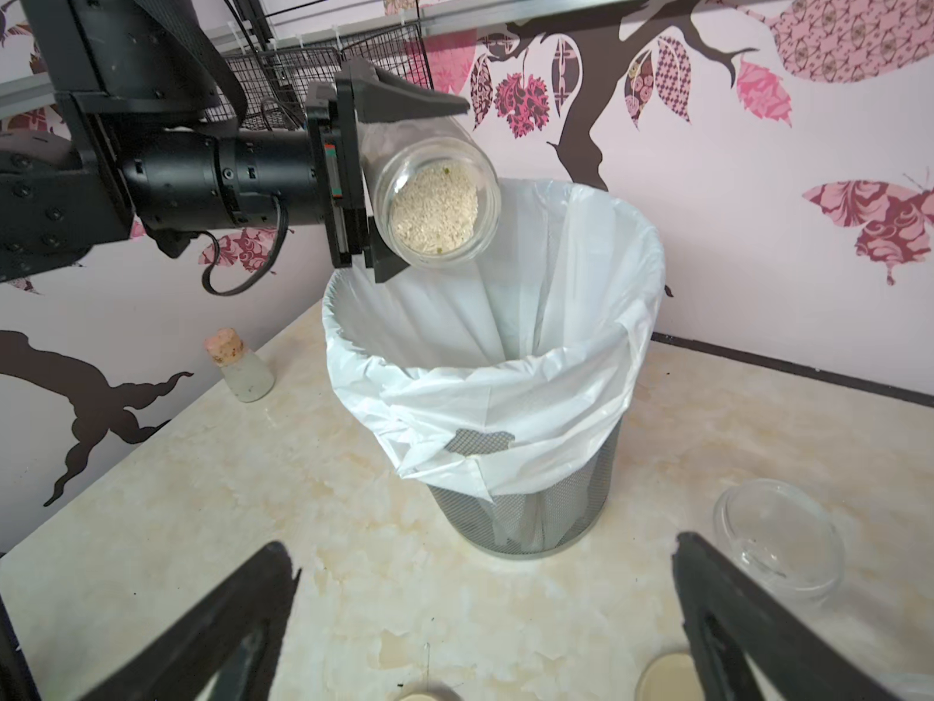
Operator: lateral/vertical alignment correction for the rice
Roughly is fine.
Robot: Left: 33 millimetres / up: 43 millimetres
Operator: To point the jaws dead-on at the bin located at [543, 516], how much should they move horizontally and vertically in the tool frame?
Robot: Right: 52 millimetres / down: 203 millimetres
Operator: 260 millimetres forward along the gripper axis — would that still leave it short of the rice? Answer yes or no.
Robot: No
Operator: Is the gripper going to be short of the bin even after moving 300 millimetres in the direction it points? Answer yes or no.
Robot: No
